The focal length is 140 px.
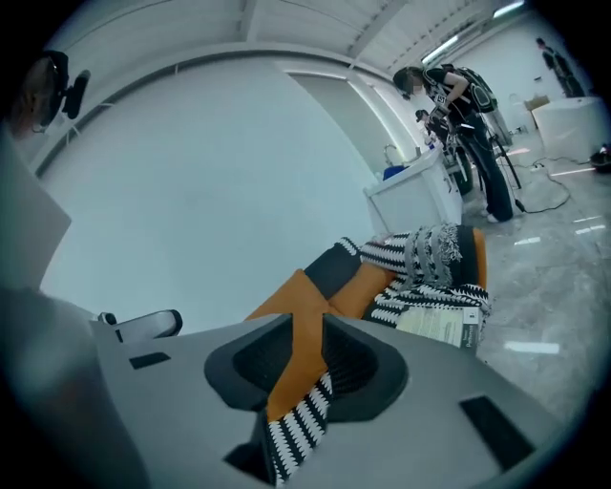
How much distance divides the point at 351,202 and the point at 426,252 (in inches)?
24.13

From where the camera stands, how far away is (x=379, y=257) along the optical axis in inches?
26.23

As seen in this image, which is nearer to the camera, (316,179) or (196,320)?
(196,320)

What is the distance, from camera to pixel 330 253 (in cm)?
78.1

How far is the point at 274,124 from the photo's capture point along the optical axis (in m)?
0.80

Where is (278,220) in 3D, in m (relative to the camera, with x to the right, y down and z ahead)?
(-0.148, -0.126, 0.743)

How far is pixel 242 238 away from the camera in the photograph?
66.2 cm

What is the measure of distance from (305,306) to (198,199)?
70.1 centimetres

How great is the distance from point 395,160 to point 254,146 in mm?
1264

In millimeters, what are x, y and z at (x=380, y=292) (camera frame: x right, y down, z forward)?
(338, 223, 604)

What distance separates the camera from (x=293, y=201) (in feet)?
2.59

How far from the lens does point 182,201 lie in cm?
56.2

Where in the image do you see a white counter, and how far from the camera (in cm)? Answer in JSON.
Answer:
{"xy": [420, 190], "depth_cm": 71.6}

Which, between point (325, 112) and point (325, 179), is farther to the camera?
point (325, 112)

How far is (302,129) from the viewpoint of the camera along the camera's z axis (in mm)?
880

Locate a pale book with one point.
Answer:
(440, 325)

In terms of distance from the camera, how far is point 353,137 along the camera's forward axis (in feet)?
4.15

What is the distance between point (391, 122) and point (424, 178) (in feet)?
6.97

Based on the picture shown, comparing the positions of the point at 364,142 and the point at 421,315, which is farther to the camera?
the point at 364,142
